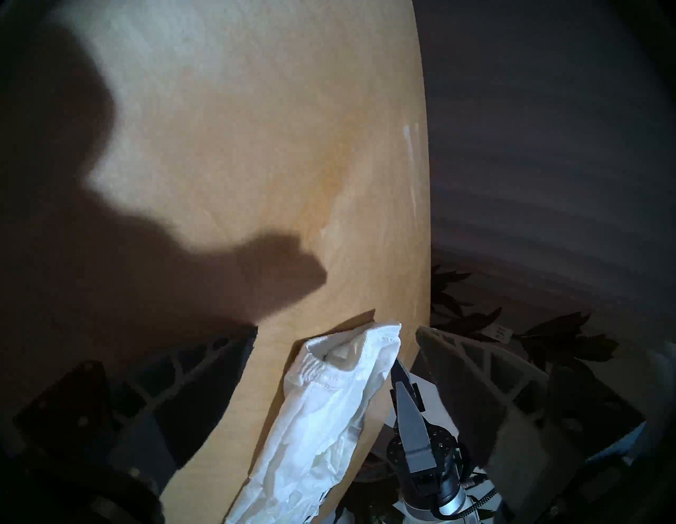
Which sits in front relative to the camera, point (331,49) or point (186,74)? Tell me briefly.
point (186,74)

How far does point (278,396) sit from point (347,252)? No need to be exact. Tell me briefly.
My estimate is 10 cm.

Seen from the camera, which is farther off, point (383,124) or point (554,181)? Tell me briefly.
I think point (554,181).

Determine the additional camera distance of point (478,253) over point (347,252). No need to be exact. Tell me briefly.
Something like 97 cm.

